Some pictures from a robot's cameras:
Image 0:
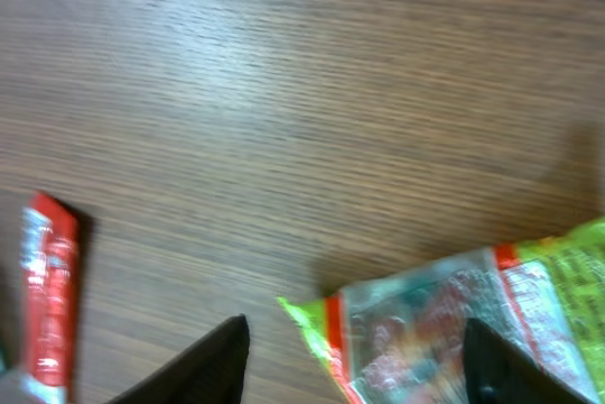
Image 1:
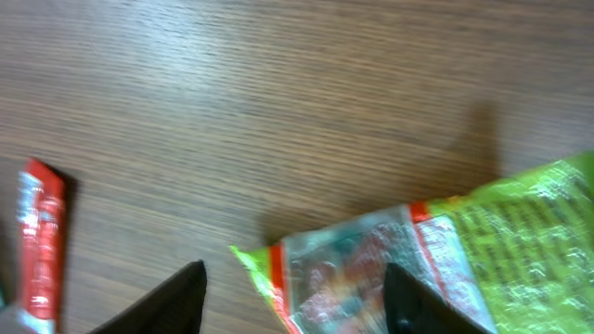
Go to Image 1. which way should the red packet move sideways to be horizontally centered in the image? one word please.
right
